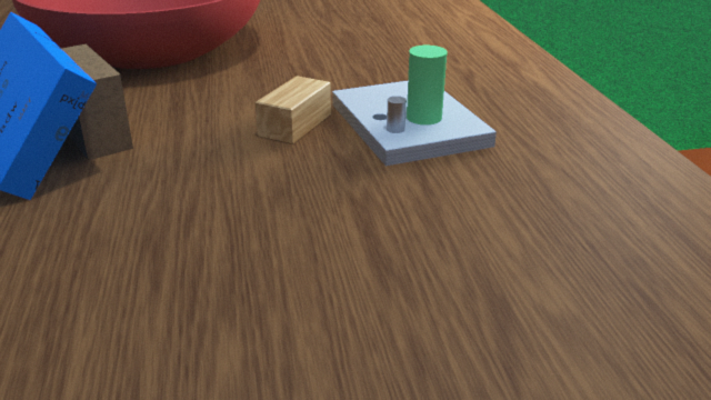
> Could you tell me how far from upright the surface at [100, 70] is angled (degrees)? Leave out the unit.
90
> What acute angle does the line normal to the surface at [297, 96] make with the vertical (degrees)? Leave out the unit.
1
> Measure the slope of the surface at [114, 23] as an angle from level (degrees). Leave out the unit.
82
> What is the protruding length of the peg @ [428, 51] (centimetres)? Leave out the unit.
5.4
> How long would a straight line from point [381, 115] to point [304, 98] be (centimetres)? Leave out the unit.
6.3
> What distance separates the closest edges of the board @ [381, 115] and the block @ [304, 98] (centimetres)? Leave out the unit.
0.8
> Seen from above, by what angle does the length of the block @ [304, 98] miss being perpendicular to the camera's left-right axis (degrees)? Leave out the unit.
26
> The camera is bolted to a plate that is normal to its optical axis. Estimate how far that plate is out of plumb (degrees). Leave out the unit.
31
